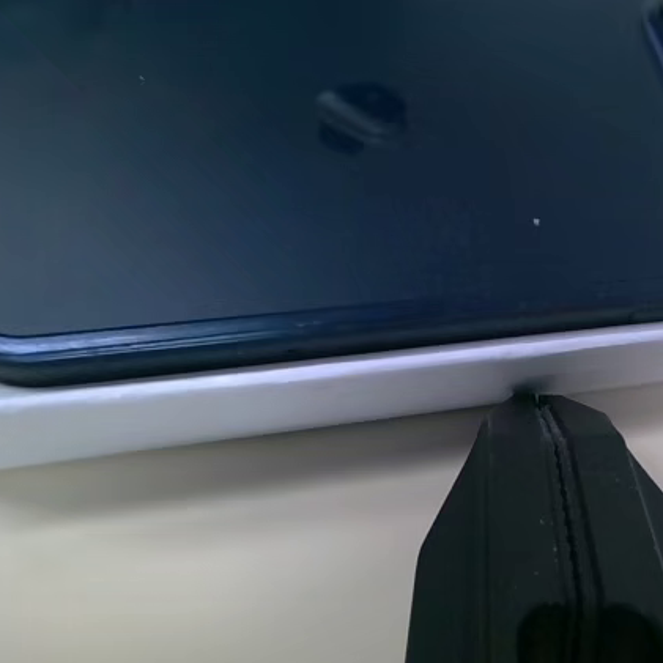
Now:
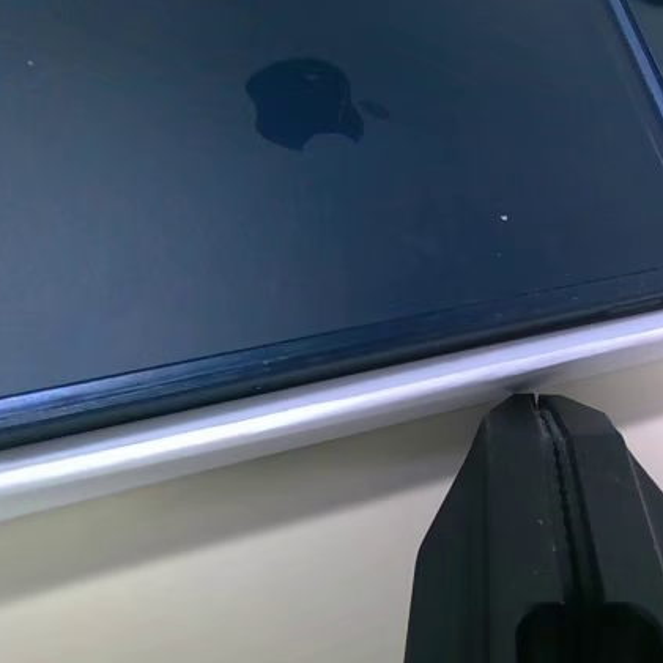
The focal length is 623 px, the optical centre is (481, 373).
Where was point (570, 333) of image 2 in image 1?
moved
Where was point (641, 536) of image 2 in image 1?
on the gripper
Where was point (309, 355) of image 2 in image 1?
moved
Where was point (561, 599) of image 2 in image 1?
on the gripper
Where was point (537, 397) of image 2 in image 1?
on the gripper
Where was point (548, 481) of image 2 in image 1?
on the gripper
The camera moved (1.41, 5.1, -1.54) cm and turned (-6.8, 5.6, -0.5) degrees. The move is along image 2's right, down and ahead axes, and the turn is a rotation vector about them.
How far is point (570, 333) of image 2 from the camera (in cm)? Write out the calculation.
Match in image 1: it moved, so can't triangulate
Estimated depth: about 9.2 cm
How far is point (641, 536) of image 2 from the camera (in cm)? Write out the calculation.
Match in image 1: it moves with the camera, so can't triangulate
Estimated depth: about 6.3 cm
